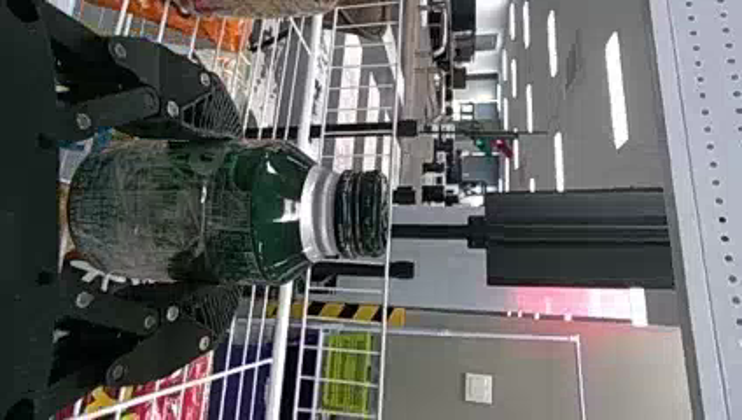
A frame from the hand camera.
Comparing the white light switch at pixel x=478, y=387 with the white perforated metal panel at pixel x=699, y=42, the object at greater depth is the white light switch.
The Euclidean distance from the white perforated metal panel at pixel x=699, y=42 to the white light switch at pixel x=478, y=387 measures 177.4 cm.
